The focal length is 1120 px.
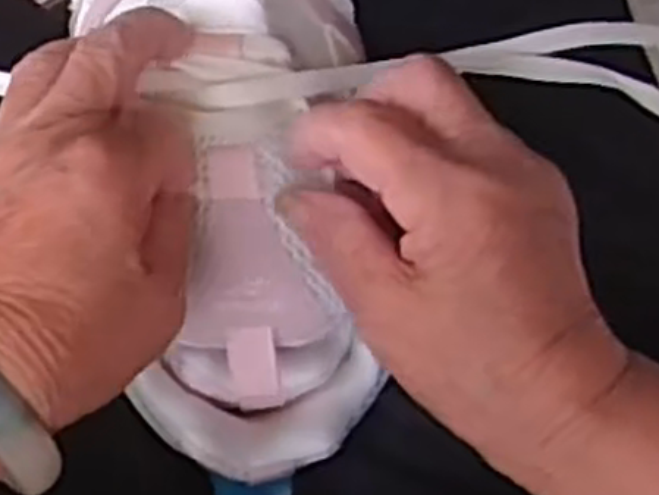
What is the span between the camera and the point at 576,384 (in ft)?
0.985

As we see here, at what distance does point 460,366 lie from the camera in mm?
298

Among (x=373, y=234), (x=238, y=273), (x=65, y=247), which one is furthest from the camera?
(x=238, y=273)

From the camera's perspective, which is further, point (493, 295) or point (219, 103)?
point (219, 103)

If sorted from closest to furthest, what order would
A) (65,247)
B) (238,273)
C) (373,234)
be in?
(65,247), (373,234), (238,273)

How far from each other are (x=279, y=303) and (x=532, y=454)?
0.095 meters

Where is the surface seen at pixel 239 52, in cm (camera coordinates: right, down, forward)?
(-2.9, -6.4, 36.0)

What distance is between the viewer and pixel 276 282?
13.99 inches

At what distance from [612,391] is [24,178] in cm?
16.5

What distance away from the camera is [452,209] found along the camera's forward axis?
11.59 inches

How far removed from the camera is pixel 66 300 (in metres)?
0.281

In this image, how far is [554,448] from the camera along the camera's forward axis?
11.76 inches

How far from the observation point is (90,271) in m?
0.283

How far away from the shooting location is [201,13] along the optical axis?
0.364 m

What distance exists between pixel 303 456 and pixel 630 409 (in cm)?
12.1

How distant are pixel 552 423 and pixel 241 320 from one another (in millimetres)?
106

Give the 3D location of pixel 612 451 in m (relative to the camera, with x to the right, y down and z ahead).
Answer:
(0.071, 0.051, 0.291)

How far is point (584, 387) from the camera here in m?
0.301

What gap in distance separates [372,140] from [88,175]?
0.077 metres

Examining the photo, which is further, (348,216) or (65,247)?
(348,216)

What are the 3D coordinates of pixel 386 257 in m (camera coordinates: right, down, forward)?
(0.016, 0.003, 0.317)

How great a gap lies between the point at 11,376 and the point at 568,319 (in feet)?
0.479

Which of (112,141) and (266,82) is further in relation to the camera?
(266,82)
